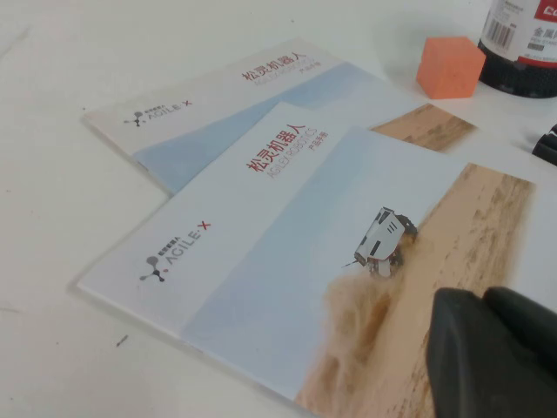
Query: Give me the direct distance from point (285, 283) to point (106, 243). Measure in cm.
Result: approximately 10.4 centimeters
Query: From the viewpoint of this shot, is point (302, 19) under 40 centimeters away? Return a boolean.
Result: false
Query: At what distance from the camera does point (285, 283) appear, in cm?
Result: approximately 27.4 centimeters
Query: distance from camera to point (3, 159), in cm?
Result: approximately 35.0 centimeters
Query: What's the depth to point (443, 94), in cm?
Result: approximately 41.9 centimeters
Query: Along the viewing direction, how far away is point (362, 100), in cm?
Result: approximately 41.4 centimeters
